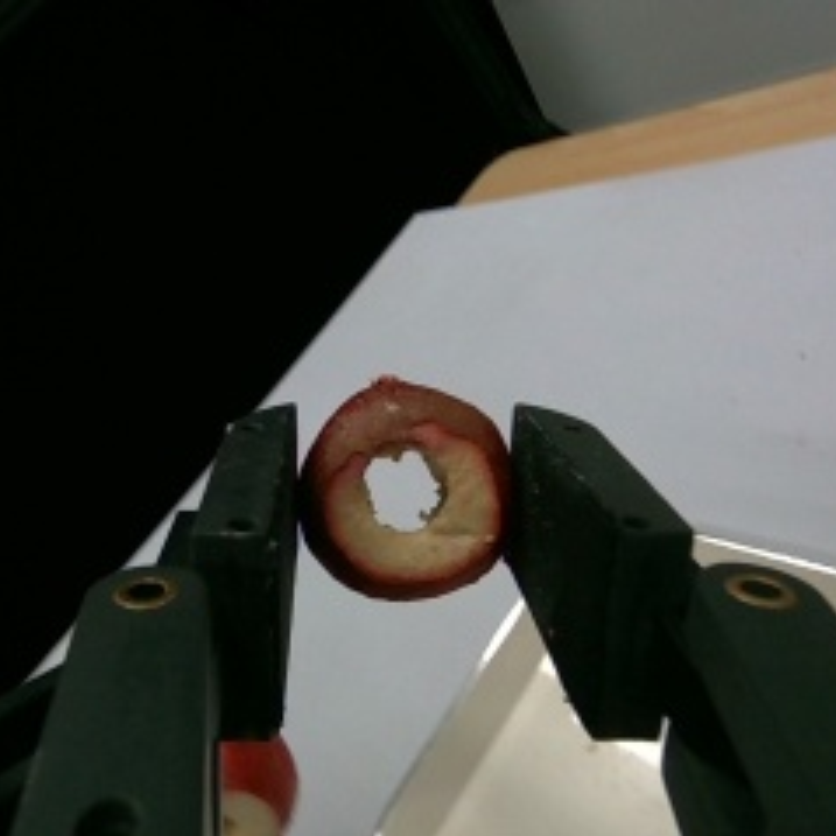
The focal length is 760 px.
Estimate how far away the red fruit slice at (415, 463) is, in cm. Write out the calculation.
Real size ≈ 2.3 cm
Edge pixels: (375, 597), (437, 392)
Apparent size = √((437 − 375)² + (597 − 392)²) = 214 px
Distance = focal length × real size ÷ apparent size = 760 × 2.3 ÷ 214 = 8.2 cm
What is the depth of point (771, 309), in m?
0.303
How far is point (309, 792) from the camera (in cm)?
29.1
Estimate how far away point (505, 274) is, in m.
0.462
